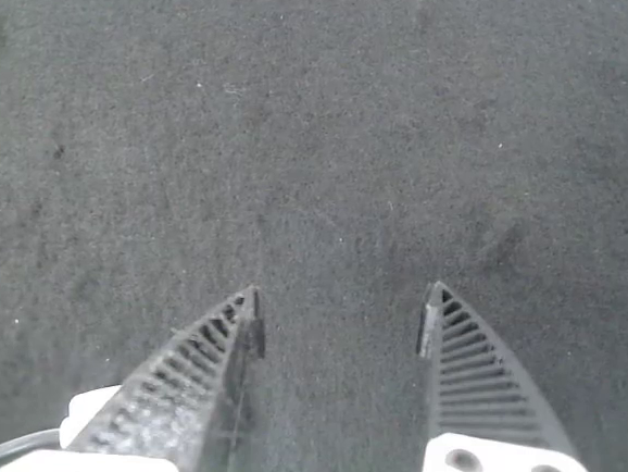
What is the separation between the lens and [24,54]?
22.1cm

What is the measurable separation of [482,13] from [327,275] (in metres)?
0.121

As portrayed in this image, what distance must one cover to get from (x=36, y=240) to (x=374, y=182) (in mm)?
136

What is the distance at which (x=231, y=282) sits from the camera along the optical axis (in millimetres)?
183

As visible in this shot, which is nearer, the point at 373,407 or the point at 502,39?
the point at 373,407

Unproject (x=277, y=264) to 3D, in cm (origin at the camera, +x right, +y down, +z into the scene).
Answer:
(-1.4, 1.1, 18.2)

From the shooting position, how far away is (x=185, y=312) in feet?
0.598

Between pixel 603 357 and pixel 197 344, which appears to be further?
pixel 603 357

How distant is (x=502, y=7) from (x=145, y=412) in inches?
7.67

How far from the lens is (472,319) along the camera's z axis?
114 mm

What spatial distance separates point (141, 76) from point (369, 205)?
0.113 metres

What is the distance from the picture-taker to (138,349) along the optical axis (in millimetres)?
181

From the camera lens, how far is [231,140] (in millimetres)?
197

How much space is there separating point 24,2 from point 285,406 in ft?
0.711

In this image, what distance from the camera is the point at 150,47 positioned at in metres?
0.213

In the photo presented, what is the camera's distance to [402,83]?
0.195 meters

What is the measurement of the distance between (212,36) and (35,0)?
91mm

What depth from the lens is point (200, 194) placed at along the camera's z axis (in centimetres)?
19.3

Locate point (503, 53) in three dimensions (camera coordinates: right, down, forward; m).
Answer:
(0.073, -0.070, 0.192)

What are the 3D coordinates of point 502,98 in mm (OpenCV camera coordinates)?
(71, -52, 188)

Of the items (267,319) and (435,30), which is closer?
(267,319)

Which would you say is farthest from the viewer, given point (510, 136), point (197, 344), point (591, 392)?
point (510, 136)

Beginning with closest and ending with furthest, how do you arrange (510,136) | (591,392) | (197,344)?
(197,344) → (591,392) → (510,136)
